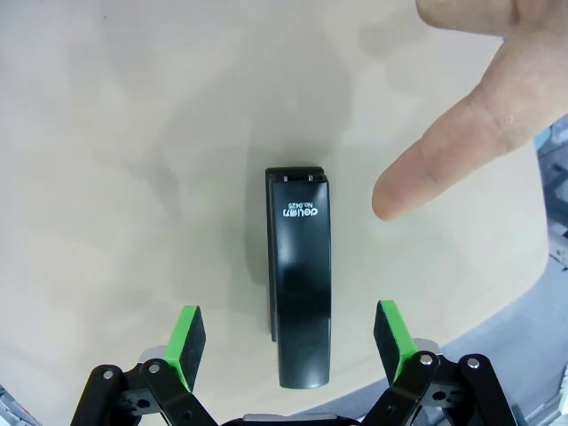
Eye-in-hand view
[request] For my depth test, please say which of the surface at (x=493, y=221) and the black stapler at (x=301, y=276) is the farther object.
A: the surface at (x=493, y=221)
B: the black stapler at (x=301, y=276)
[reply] A
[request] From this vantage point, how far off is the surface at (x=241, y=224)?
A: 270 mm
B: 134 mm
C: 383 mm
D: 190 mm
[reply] D
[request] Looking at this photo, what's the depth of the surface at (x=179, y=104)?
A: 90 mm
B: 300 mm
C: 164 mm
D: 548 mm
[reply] C
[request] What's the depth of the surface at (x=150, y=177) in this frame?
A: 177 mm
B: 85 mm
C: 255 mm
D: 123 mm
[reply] A
